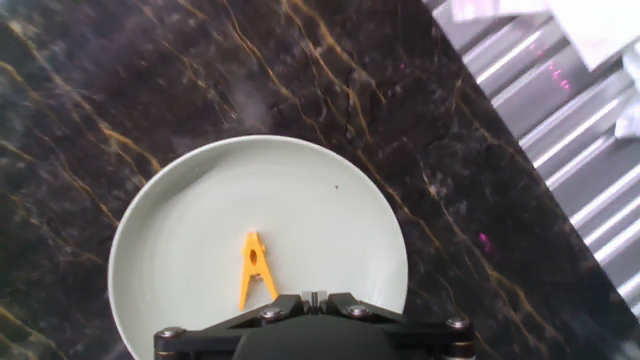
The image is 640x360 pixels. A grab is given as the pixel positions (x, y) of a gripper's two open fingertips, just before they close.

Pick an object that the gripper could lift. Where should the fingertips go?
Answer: [[232, 244], [277, 278]]

